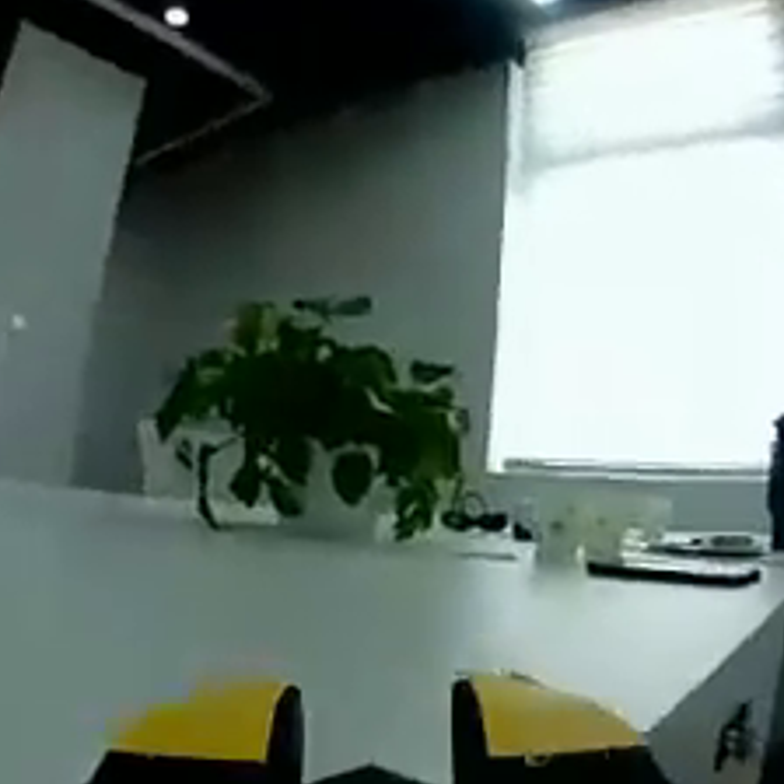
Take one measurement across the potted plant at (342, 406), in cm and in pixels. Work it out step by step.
Physical size ≈ 26.9 cm
Edges: (266, 504), (386, 350)
Apparent size = √((386 - 266)² + (504 - 350)²) = 195 px
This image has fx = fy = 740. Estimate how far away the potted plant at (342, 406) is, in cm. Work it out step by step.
Distance from the camera = focal length · physical size / apparent size = 740 · 26.9 / 195 = 102.1 cm
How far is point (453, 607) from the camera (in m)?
0.463
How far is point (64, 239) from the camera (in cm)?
307.5
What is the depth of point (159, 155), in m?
4.583
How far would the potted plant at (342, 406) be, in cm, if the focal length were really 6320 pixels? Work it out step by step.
Distance from the camera = focal length · physical size / apparent size = 6320 · 26.9 / 195 = 871.8 cm
